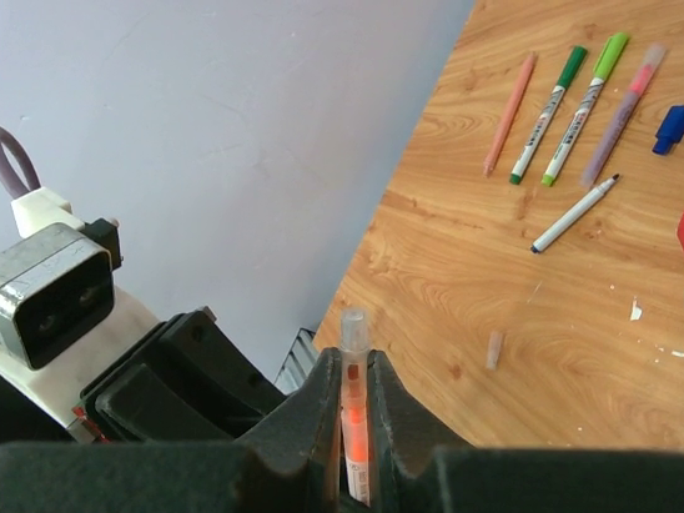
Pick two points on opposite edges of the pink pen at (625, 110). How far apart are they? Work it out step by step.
Physical size: about 12.1 cm
Opposite edges: (585, 186), (660, 45)
Size in pixels = sqrt((660 - 585)^2 + (186 - 45)^2) = 160 px
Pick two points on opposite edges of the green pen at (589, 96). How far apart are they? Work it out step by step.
Physical size: about 14.1 cm
Opposite edges: (545, 183), (621, 33)
Size in pixels = sqrt((621 - 545)^2 + (183 - 33)^2) = 168 px
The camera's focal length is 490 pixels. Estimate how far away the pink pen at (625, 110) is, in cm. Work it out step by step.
Distance = focal length * physical size / size in pixels = 490 * 12.1 / 160 = 37.1 cm
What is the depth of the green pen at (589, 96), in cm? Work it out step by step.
Distance = focal length * physical size / size in pixels = 490 * 14.1 / 168 = 41.1 cm
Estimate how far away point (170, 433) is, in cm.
18.5
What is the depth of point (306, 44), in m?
0.700
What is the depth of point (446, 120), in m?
0.656
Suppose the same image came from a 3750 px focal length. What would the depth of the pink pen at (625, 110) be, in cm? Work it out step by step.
Distance = focal length * physical size / size in pixels = 3750 * 12.1 / 160 = 283.6 cm
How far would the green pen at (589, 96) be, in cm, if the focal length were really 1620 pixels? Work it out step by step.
Distance = focal length * physical size / size in pixels = 1620 * 14.1 / 168 = 136.0 cm
